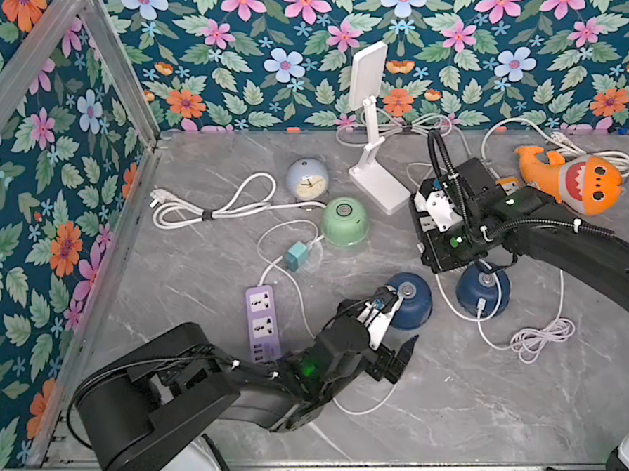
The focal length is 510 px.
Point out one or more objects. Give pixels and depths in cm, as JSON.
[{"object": "white folding desk lamp", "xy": [367, 67], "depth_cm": 86.7}, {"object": "white power strip cord", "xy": [562, 142], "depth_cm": 117.9}, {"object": "green cordless meat grinder", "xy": [345, 220], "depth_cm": 94.4}, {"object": "round blue alarm clock", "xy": [307, 178], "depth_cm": 104.1}, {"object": "white purple strip cord", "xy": [255, 194], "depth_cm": 111.6}]
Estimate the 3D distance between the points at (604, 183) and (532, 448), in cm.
51.3
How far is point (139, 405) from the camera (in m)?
0.46
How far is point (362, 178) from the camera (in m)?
1.12
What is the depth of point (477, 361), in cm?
88.7
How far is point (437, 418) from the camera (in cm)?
83.0
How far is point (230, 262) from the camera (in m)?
1.01
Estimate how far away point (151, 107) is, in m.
1.21
